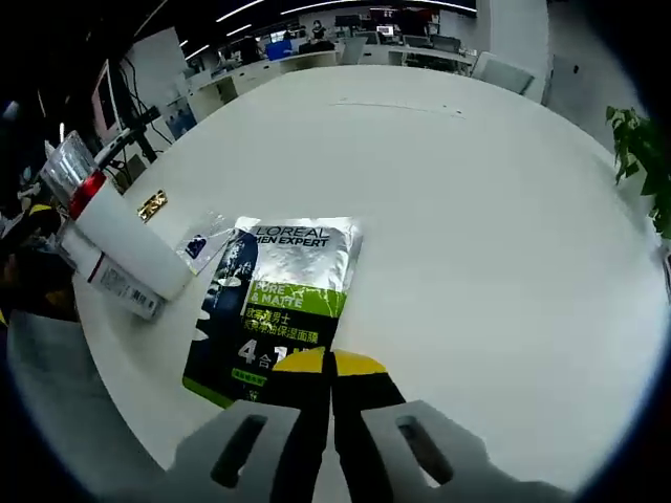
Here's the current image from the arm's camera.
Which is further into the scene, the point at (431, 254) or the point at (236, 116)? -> the point at (236, 116)
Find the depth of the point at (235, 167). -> about 27.1cm
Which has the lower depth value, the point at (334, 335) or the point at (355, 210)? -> the point at (334, 335)
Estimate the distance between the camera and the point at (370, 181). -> about 20.6cm
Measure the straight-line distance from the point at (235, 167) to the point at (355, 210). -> about 19.4cm
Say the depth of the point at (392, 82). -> about 44.5cm
